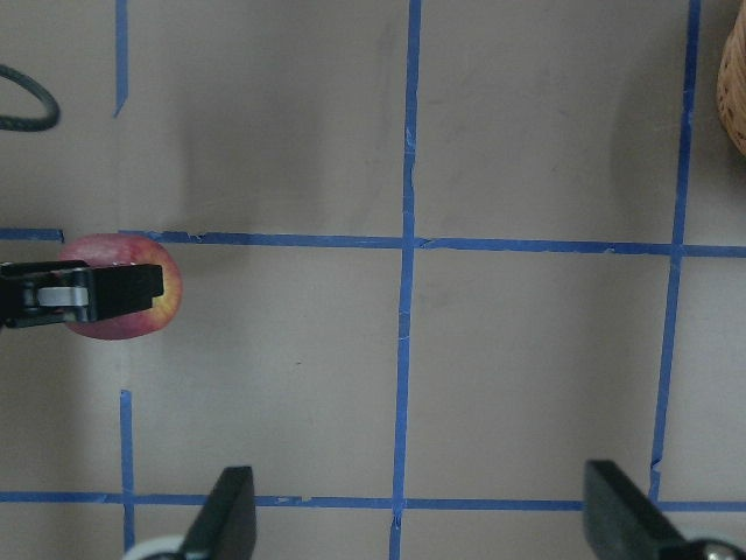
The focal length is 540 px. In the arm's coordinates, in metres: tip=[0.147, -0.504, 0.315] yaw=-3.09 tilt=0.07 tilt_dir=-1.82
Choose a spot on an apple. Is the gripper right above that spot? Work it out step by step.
Apple: pixel (101, 250)
Where the gripper would land: (383, 328)
Error right in the picture: about -0.199 m
Error up in the picture: about 0.072 m
Picture right, in the arm's axes = (cos(yaw), sin(yaw)) = (cos(-3.09), sin(-3.09)) = (-0.999, -0.052)
Picture up, in the arm's axes = (-sin(yaw), cos(yaw)) = (0.052, -0.999)
Move = error right * picture right + error up * picture up = -0.199 * (-0.999, -0.052) + 0.072 * (0.052, -0.999) = (0.203, -0.062) m
Goal = tip + move = (0.147, -0.504) + (0.203, -0.062) = (0.350, -0.566) m
Length of the move = sqrt(0.203^2 + (-0.062)^2) = 0.212 m
Lined up (within 0.02 m)? 0.212 >= 0.02, so no
